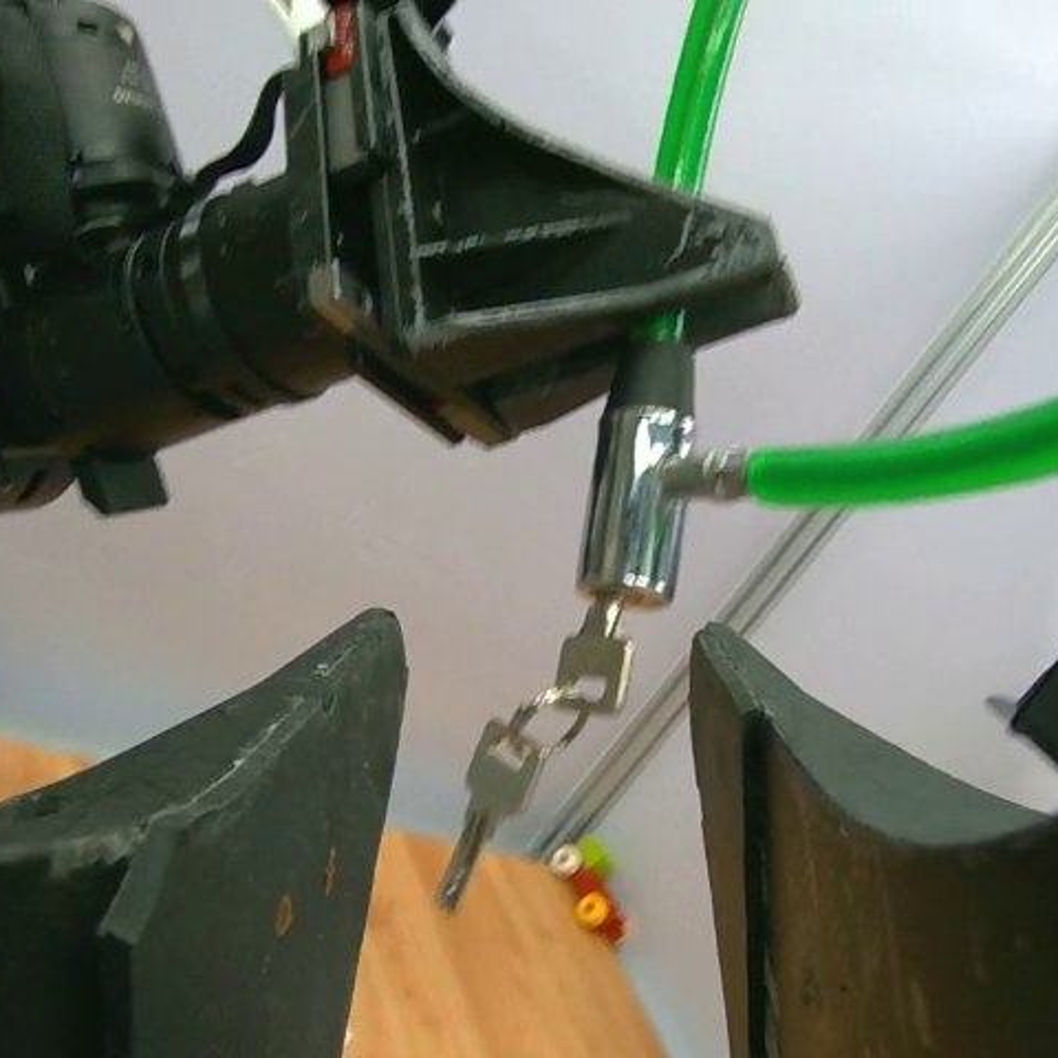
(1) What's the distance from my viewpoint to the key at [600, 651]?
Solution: 7.6 in
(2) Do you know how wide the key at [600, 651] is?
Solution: 0.6 in
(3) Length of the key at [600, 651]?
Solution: 0.9 in
